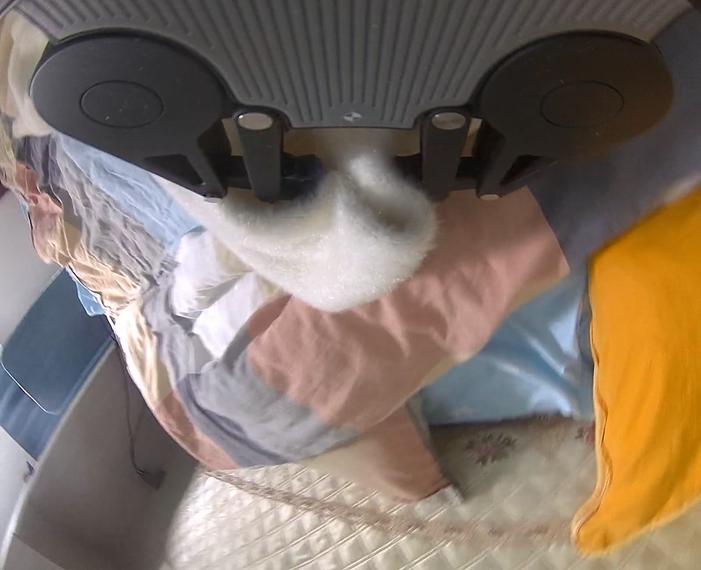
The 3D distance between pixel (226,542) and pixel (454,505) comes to 20.0 inches.
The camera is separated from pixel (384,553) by 13.8 inches.
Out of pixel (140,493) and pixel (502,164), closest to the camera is pixel (502,164).
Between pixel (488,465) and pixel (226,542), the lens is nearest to pixel (488,465).
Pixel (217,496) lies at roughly 25.6 inches from the camera.
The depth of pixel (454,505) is 13.7 inches.
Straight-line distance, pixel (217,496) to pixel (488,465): 25.5 inches.
